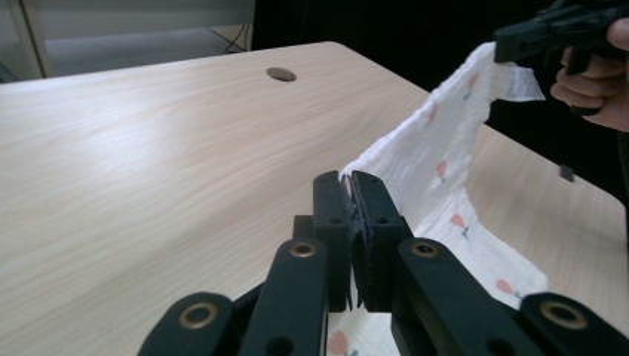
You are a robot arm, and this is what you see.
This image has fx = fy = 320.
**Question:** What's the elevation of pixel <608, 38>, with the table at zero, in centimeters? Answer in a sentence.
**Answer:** Relative to the table, the height of pixel <608, 38> is 19.9 cm.

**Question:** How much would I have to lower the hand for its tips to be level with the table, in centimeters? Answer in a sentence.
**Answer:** To bring its tips level with the table, the hand must descend 14.6 cm.

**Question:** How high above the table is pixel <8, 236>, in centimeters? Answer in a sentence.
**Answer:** Measured up from the table, pixel <8, 236> is at 0.0 cm.

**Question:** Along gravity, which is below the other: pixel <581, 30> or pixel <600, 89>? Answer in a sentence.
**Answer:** The one that's lower is pixel <600, 89>.

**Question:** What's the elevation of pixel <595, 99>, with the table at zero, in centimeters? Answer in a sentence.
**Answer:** Pixel <595, 99> is 14.9 cm above the table.

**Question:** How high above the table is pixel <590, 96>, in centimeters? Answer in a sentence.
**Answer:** Pixel <590, 96> is 14.9 cm above the table.

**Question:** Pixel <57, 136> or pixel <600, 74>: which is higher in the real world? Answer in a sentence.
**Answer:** The one that's higher is pixel <600, 74>.

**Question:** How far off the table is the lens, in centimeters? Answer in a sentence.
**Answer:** The camera is 22.1 cm above the table.

